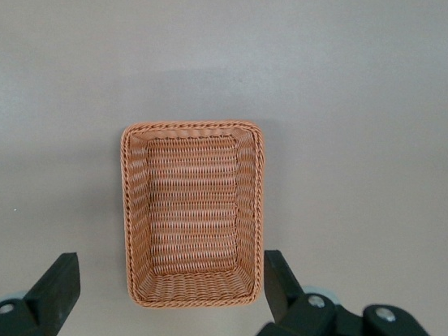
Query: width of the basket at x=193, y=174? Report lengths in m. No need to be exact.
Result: 0.24 metres
